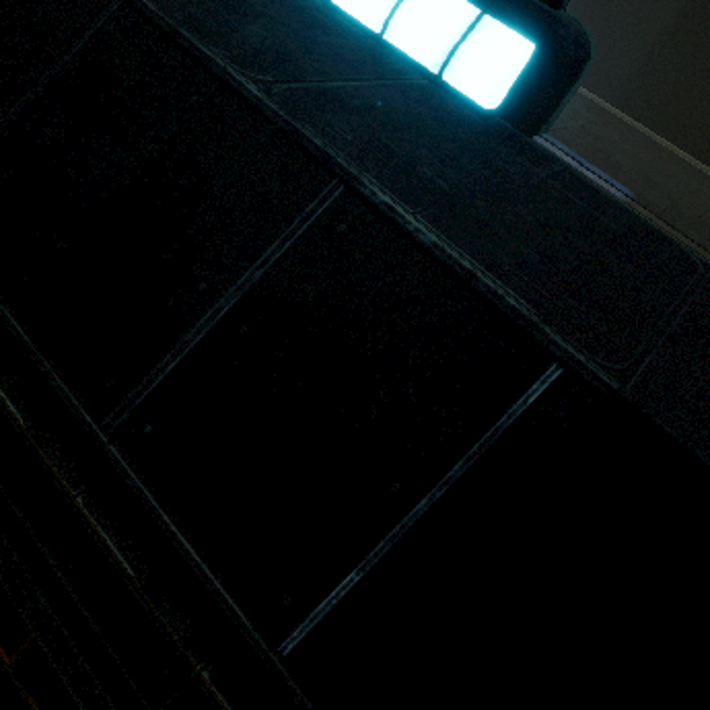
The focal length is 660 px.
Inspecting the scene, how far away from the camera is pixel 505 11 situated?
2.25 metres

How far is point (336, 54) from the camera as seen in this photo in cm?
224

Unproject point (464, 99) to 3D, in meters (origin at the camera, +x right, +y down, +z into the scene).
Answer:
(0.39, -0.96, 2.43)

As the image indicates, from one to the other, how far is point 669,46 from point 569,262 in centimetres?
1383

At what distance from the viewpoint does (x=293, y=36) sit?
2174mm

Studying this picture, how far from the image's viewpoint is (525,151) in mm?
2384

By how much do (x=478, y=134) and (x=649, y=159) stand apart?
37.6 ft

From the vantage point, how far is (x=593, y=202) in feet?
7.53

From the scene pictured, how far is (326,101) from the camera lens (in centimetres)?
187

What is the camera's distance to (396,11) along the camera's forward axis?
239cm

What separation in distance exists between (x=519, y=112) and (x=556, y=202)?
1.43 feet

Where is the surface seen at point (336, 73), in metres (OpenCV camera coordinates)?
(-0.07, -0.93, 2.09)

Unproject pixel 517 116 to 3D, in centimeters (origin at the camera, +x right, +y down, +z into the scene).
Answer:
(56, -86, 235)

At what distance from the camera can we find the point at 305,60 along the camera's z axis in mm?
2048

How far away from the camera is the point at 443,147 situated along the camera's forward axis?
6.68ft
